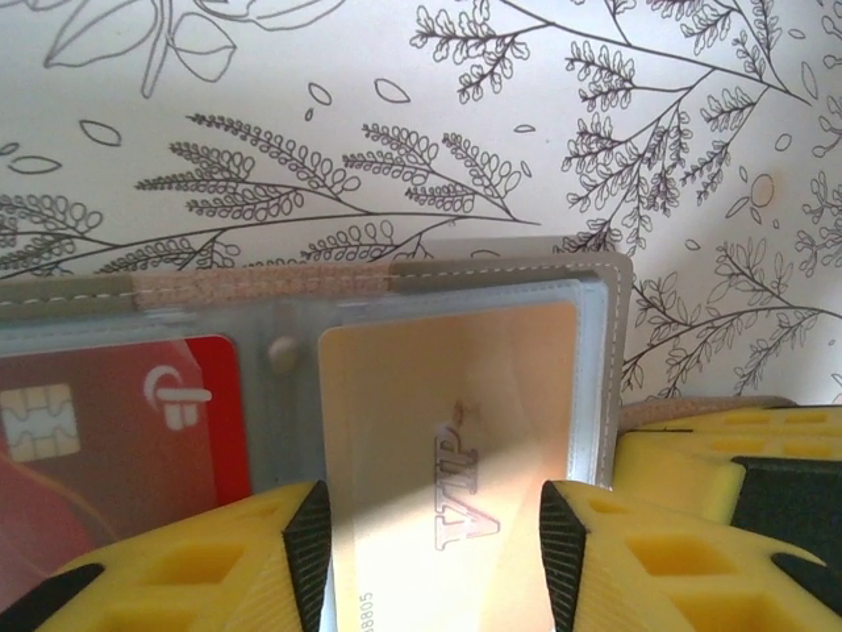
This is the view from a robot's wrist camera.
Measured against the red card at column 124, row 437, the orange-yellow card at column 445, row 408 falls to the right in the image.
In the frame, the card holder at column 246, row 328 relative to the orange-yellow card at column 445, row 408 is on the left.
Gripper direction (vertical, image) to get closer to the orange-yellow card at column 445, row 408: up.
The vertical direction in the picture that takes the card holder at column 246, row 328 to the red card at column 124, row 437 is down.
